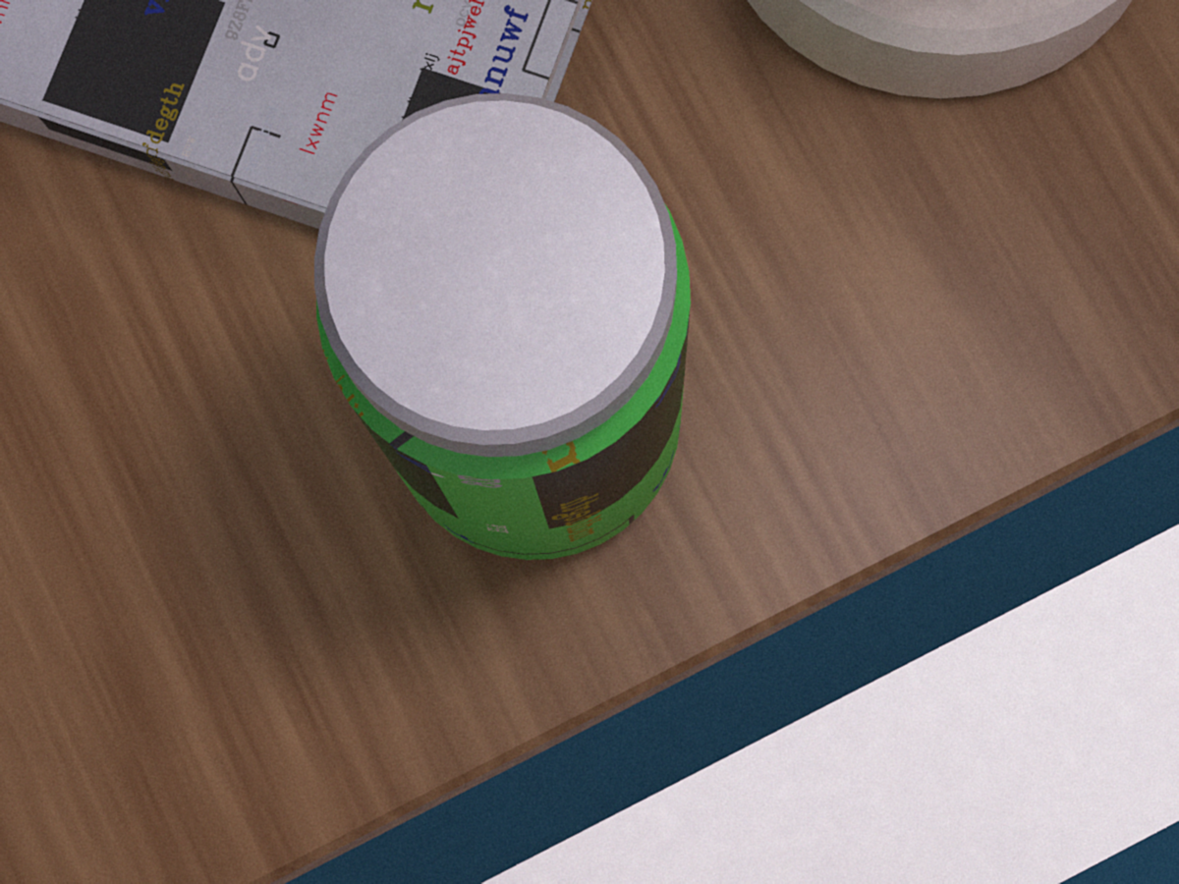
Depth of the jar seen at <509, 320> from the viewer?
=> 33 cm
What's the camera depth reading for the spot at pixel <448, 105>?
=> 34 cm
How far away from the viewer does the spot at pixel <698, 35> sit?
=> 48 cm
